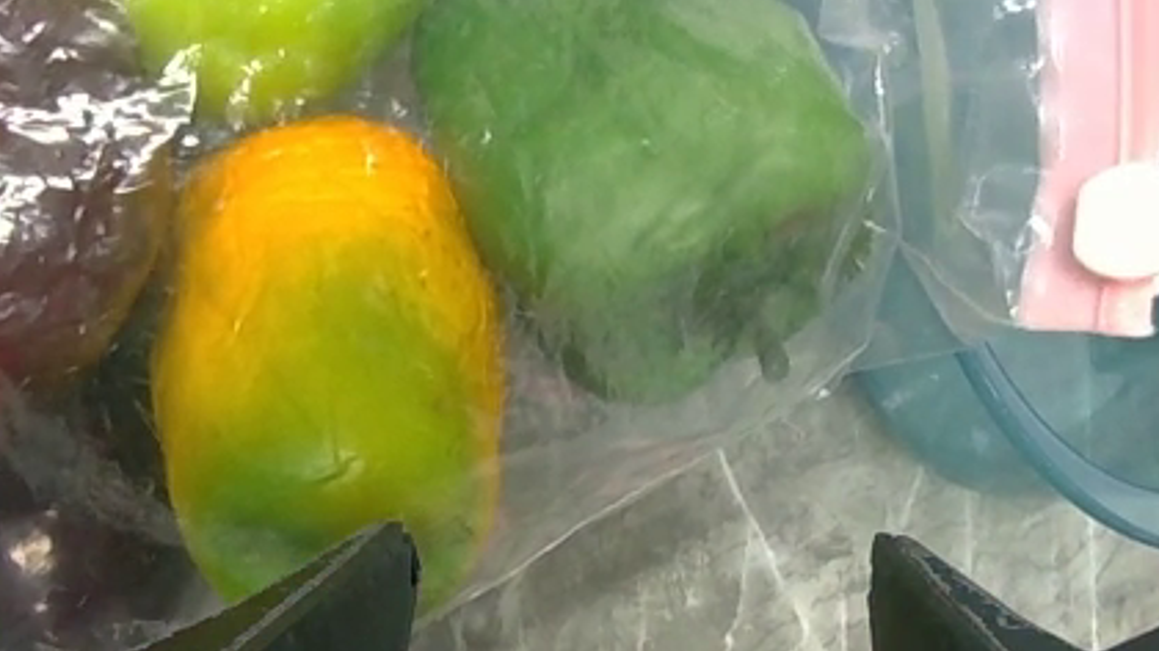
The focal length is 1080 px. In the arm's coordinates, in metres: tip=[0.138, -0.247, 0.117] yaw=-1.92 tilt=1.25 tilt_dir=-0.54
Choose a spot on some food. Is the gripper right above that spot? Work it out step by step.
Food: at (329, 365)
Going straight down, the gripper lands at: (415, 633)
Gap right in the picture ≈ -0.042 m
Gap up in the picture ≈ 0.023 m
Picture right, in the arm's axes = (cos(yaw), sin(yaw)) = (cos(-1.92), sin(-1.92)) = (-0.342, -0.940)
Picture up, in the arm's axes = (-sin(yaw), cos(yaw)) = (0.940, -0.342)
Move = gap right × picture right + gap up × picture up = -0.042 × (-0.342, -0.940) + 0.023 × (0.940, -0.342) = (0.036, 0.032) m
Target = tip + move = (0.138, -0.247) + (0.036, 0.032) = (0.174, -0.215) m
Distance to move = √(0.036² + 0.032²) = 0.048 m
Lined up (within 0.02 m)? 0.048 ≥ 0.02, so no
